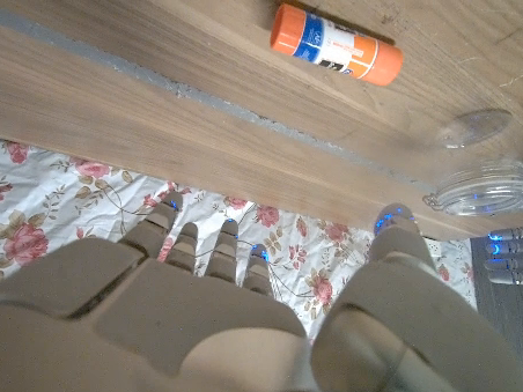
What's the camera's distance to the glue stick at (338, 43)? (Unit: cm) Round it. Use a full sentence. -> Relative to the camera, the glue stick at (338, 43) sits at a depth of 19 cm.
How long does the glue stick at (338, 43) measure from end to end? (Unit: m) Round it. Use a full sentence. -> Taking its longest dimension, the glue stick at (338, 43) measures about 0.11 m.
